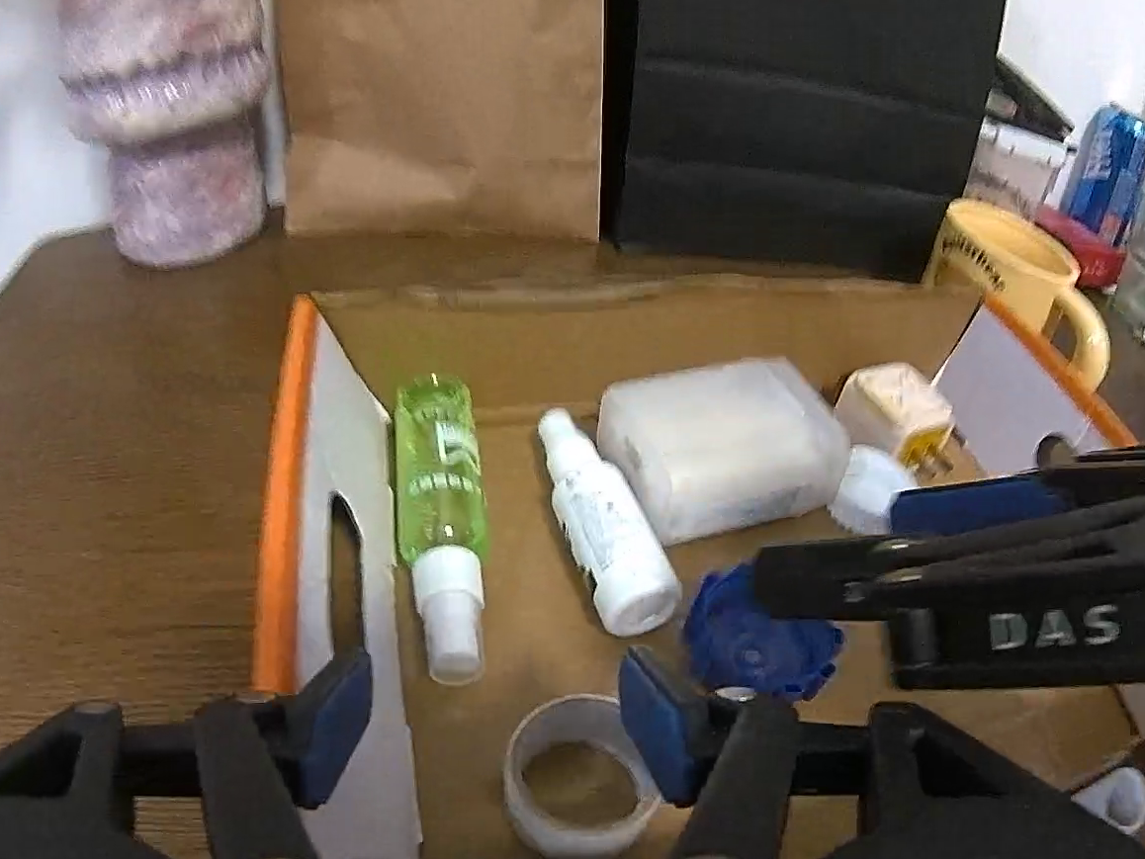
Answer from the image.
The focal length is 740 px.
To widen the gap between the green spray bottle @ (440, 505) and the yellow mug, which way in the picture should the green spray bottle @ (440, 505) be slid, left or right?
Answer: left
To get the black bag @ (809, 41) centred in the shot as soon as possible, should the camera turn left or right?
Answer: right
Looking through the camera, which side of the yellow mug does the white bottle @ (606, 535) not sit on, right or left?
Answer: right
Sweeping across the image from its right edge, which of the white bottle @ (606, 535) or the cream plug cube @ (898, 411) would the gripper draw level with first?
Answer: the cream plug cube
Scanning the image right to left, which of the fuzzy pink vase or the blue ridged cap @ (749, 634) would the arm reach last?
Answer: the fuzzy pink vase
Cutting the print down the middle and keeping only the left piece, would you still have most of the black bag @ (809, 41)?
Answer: no
